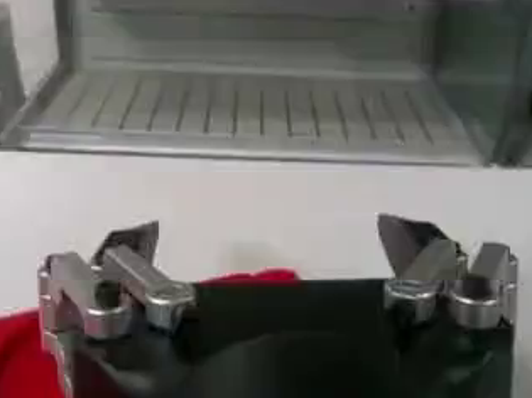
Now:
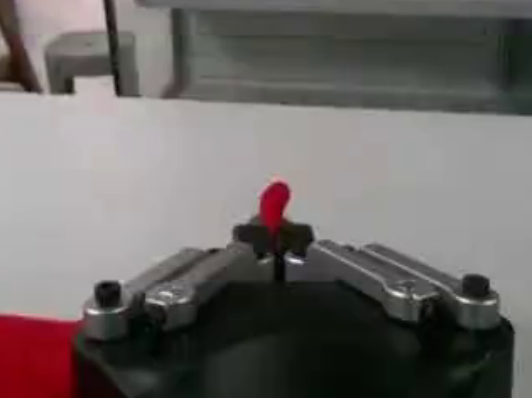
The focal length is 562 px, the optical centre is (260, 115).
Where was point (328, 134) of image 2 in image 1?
[257, 219]
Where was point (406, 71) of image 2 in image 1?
[327, 52]
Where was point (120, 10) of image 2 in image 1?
out of view
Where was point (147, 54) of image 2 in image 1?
[26, 32]
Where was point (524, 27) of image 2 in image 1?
[454, 6]
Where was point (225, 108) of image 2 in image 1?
[91, 169]
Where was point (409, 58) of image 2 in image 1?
[330, 37]
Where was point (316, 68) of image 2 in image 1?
[227, 48]
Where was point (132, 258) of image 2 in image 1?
out of view
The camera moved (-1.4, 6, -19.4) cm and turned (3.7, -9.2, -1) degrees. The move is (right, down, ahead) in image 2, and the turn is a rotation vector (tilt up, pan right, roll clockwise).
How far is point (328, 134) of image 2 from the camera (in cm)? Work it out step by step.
Match in image 1: (257, 219)
Lens distortion: small
With the camera's turn undone = (257, 219) rotated by (-3.7, 9.2, 1) degrees = (346, 259)
Disparity in y = 259 - 134 = 125 px
Pixels from centre = 259 - 115 = 144 px
Depth = (focal length · move down - pixels from centre · move ahead) / disparity = (562 · 6 - 144 · (-19.4)) / 125 = (3372 - (-2793.6)) / 125 = 6165.6 / 125 = 49.3 cm
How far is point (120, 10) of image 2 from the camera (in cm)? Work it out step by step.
Match in image 1: out of view, so can't triangulate
Estimated depth ≈ 119.7 cm
